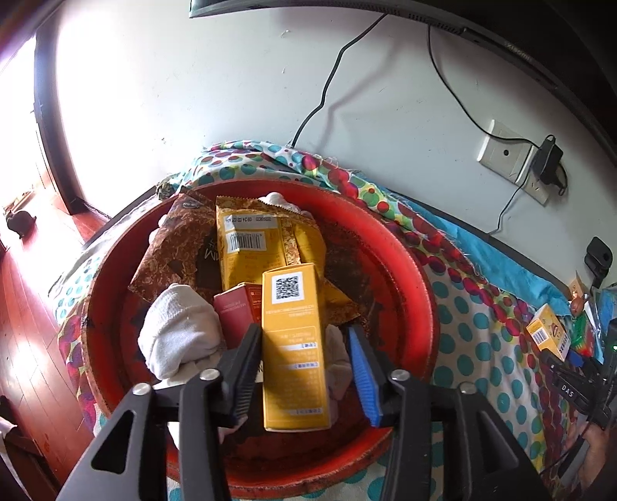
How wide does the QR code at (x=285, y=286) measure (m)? 0.017 m.
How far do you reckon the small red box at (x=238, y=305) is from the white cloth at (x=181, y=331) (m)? 0.039 m.
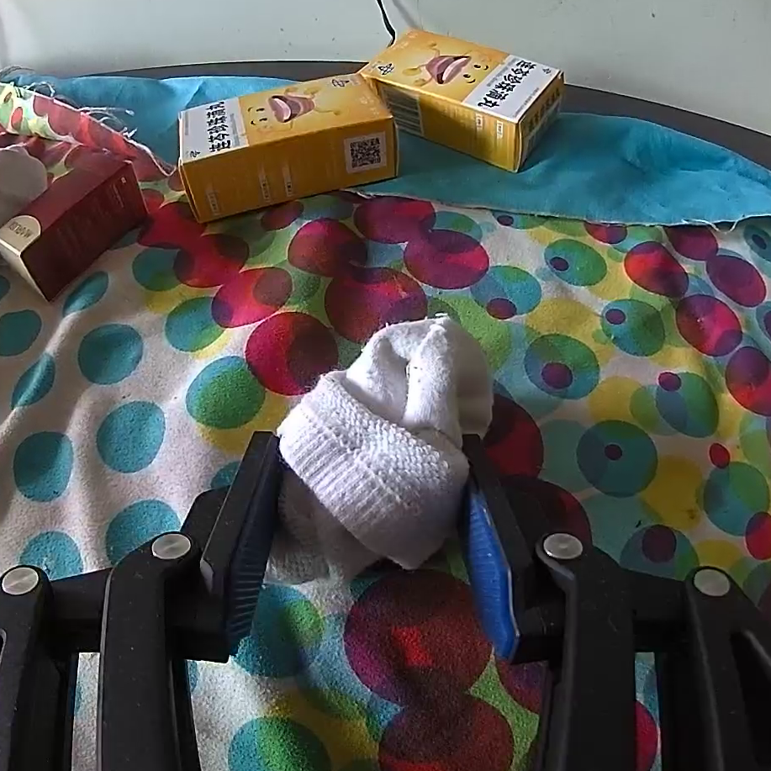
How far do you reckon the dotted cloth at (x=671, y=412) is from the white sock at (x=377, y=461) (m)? 0.099 m.
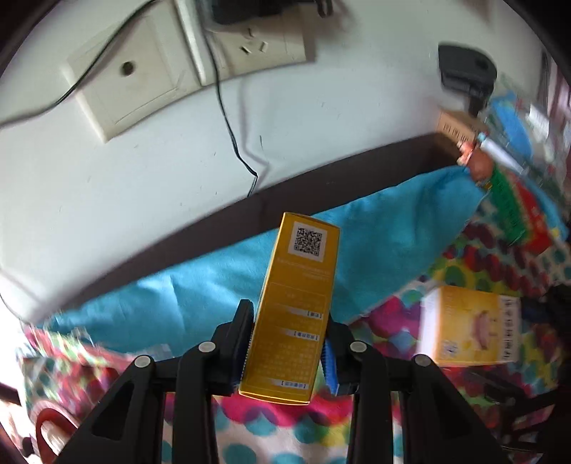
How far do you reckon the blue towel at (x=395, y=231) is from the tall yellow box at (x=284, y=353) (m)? 0.135 m.
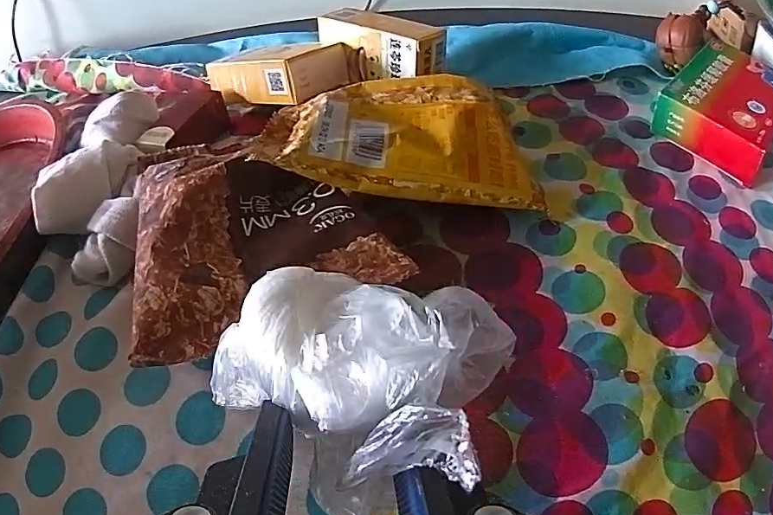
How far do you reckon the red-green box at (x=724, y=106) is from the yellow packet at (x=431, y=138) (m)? 0.180 m.
